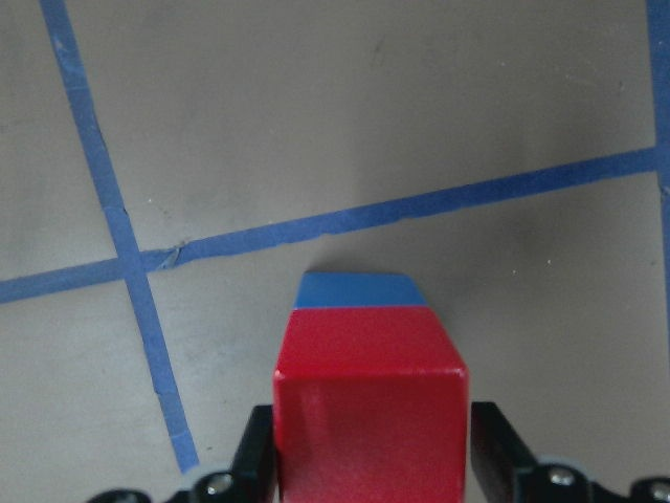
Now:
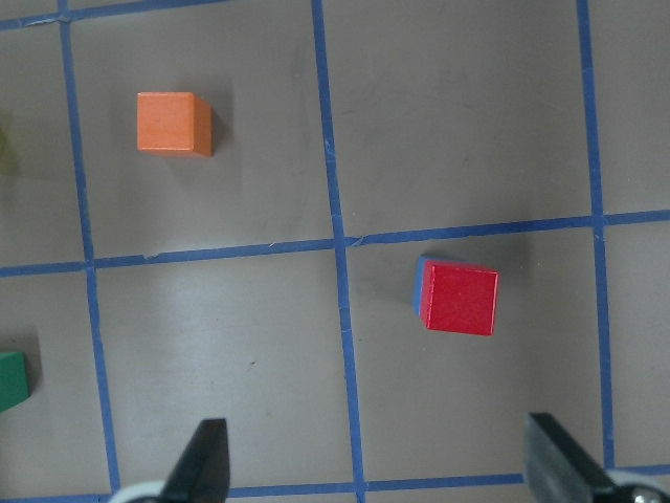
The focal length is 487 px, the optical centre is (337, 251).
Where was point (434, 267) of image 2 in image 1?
[284, 370]
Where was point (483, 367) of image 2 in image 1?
hidden
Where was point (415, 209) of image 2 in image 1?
[279, 174]
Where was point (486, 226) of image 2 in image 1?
[435, 195]
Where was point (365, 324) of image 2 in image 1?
[216, 417]
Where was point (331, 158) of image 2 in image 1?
[76, 82]
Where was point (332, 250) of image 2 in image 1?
[119, 283]
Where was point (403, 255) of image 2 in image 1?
[269, 274]
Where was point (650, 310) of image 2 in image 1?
out of view
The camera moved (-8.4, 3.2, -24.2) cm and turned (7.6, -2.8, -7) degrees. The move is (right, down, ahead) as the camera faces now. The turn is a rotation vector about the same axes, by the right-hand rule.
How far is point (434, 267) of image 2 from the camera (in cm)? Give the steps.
Same point in image 1: (284, 370)
Lens distortion: small
Without the rotation = (284, 370) rotated by (-7.6, 2.8, 7) degrees = (288, 434)
Shift in y = 434 - 267 = 167 px
Pixels from centre = 434 - 251 = 183 px
Depth = (focal length * move down - pixels from centre * move ahead) / shift = (487 * 3.2 - 183 * (-24.2)) / 167 = (1558.4 - (-4428.6)) / 167 = 5987 / 167 = 35.9 cm
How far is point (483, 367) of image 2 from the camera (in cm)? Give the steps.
Same point in image 1: hidden, so can't triangulate
Estimated depth: about 45.9 cm
